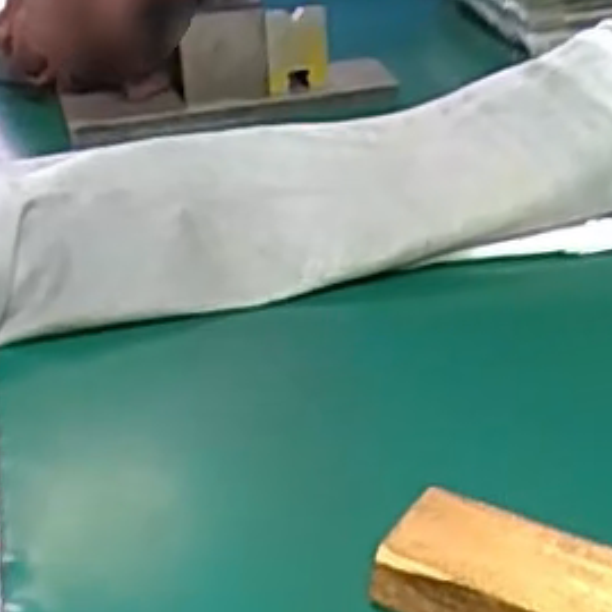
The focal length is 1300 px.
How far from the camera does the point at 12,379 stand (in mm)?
570

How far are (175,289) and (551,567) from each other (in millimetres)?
253

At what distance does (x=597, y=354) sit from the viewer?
0.645m

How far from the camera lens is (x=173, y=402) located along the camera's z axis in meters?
0.585

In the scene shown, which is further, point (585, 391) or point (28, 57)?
point (28, 57)

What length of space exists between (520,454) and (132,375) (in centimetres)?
19.8

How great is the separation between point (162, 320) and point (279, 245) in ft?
0.217

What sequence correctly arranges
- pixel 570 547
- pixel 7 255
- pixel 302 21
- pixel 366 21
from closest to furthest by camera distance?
1. pixel 570 547
2. pixel 7 255
3. pixel 302 21
4. pixel 366 21

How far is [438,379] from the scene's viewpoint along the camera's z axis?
2.057ft

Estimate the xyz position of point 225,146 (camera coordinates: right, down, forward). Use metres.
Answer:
(-0.043, -0.086, 0.705)

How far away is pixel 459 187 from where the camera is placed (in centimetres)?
62.9

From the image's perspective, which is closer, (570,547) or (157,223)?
(570,547)

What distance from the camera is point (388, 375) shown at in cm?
61.6

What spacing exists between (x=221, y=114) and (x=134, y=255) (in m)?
0.216

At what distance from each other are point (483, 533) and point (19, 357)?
0.248m

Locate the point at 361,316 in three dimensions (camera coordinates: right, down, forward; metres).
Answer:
(0.026, 0.005, 0.611)

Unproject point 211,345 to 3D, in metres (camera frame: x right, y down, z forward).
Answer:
(-0.042, 0.018, 0.592)

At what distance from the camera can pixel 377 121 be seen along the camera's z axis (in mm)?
744

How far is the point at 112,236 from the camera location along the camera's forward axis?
0.598 metres

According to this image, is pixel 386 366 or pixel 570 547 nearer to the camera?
pixel 570 547

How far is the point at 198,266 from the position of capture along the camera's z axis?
0.597m

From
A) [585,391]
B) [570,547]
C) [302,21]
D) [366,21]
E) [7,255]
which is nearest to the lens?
[570,547]

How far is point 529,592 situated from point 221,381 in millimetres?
234
